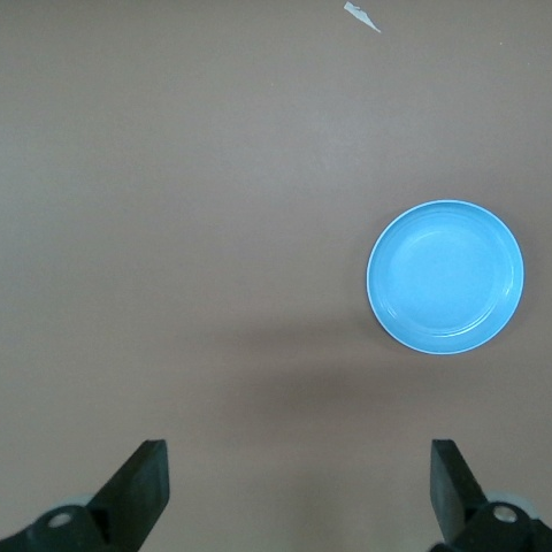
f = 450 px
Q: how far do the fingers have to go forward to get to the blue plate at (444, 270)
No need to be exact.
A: approx. 0.42 meters
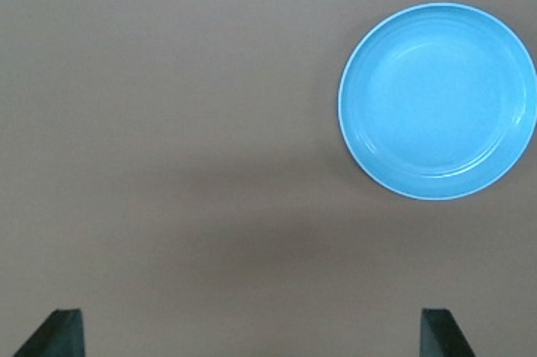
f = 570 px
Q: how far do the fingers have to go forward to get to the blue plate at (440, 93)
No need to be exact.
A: approx. 0.42 meters
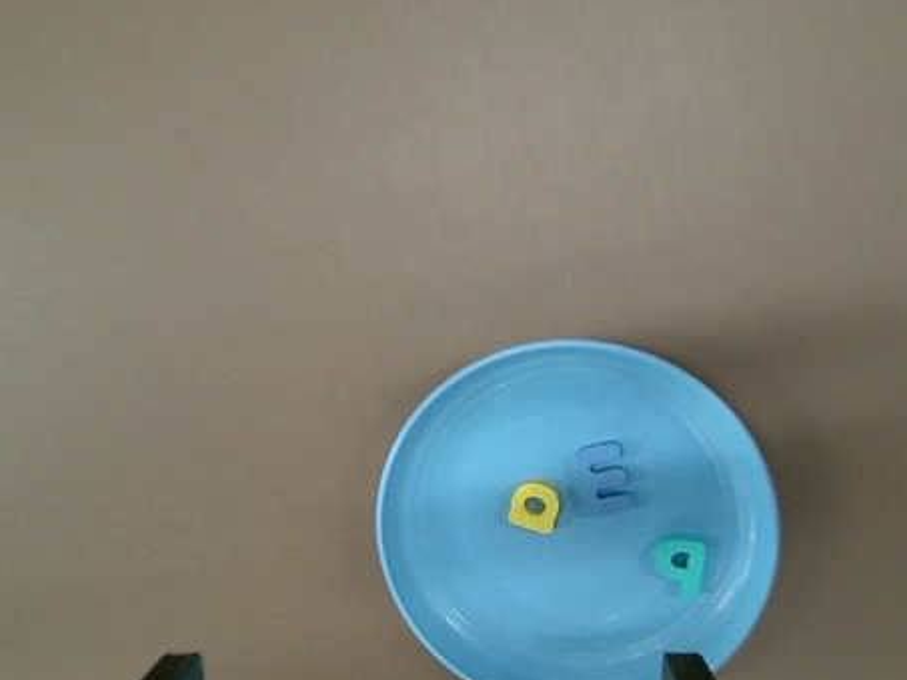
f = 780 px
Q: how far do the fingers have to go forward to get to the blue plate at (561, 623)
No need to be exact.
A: approx. 0.24 meters
